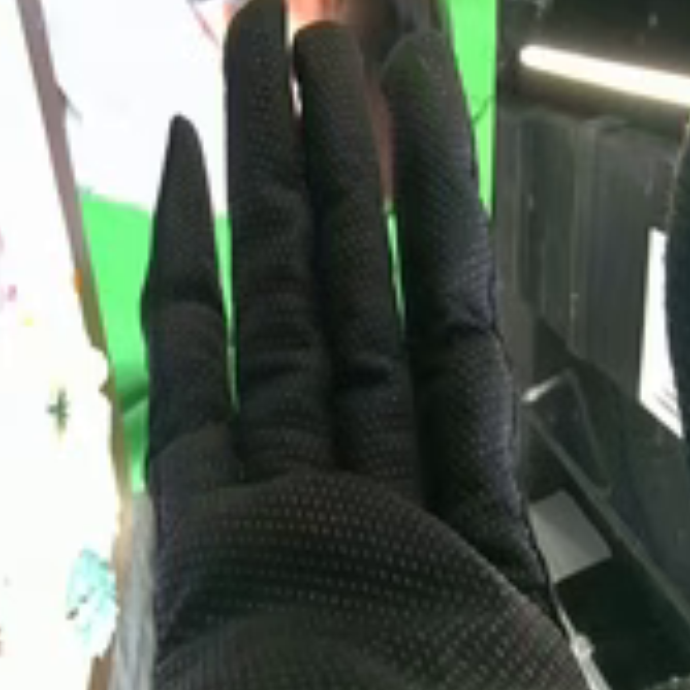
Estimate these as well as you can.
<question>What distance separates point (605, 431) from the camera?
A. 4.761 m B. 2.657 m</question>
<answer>B</answer>
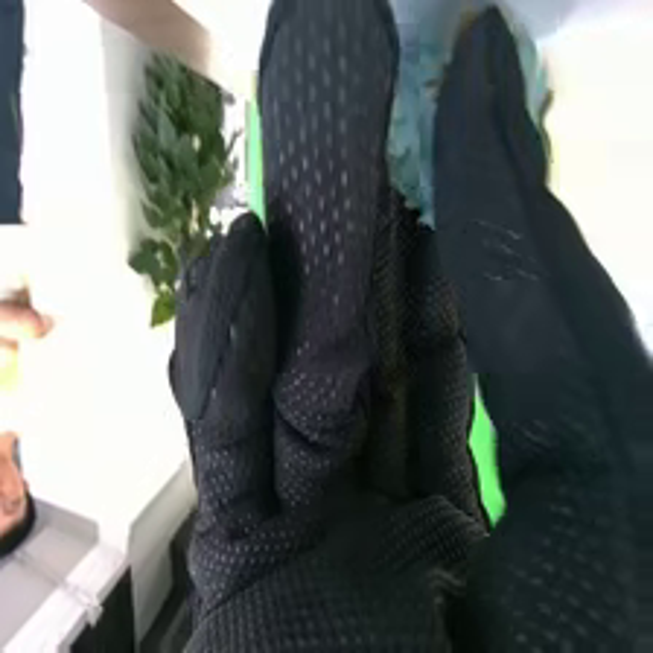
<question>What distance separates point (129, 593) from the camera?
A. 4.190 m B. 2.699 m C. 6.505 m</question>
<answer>B</answer>
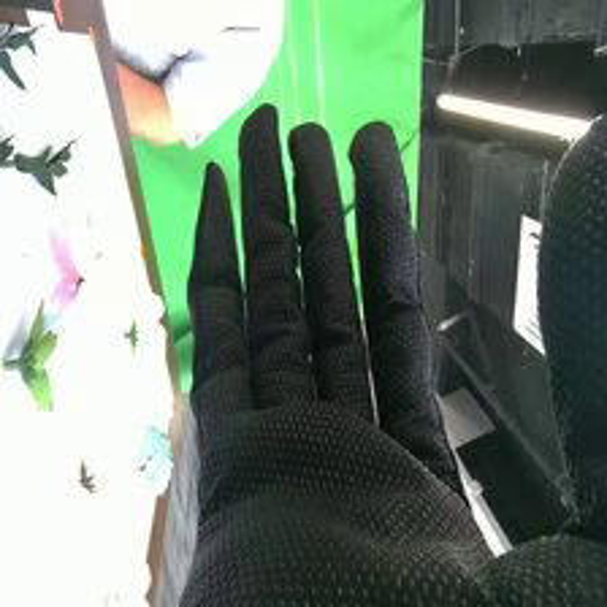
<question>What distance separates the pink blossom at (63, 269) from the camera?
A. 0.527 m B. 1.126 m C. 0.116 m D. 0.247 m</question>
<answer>D</answer>
